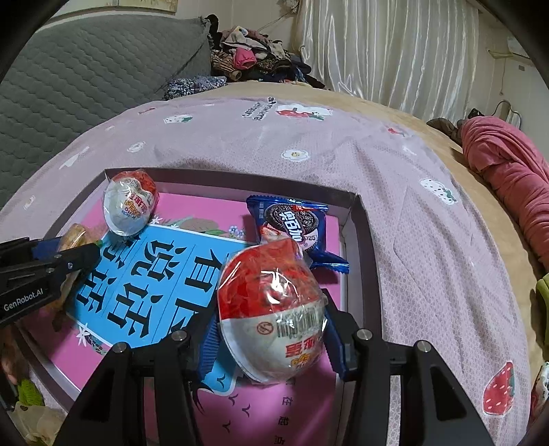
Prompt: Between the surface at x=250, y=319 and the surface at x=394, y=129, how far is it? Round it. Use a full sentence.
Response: The vector from the surface at x=394, y=129 to the surface at x=250, y=319 has a length of 62 centimeters.

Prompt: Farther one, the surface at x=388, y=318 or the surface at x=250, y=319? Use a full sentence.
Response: As for the surface at x=388, y=318 and the surface at x=250, y=319, the farther away is the surface at x=388, y=318.

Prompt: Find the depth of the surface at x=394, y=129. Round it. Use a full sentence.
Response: The estimated depth of the surface at x=394, y=129 from the camera is 46 centimeters.

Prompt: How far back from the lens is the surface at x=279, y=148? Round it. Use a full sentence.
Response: Relative to the camera, the surface at x=279, y=148 sits at a depth of 27 centimeters.

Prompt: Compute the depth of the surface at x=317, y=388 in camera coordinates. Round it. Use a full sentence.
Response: The surface at x=317, y=388 appears at a camera distance of 10 centimeters.

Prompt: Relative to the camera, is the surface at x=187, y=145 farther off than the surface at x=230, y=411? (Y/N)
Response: Y

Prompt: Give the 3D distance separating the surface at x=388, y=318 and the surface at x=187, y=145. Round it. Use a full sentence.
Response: The distance of the surface at x=388, y=318 from the surface at x=187, y=145 is about 32 centimeters.

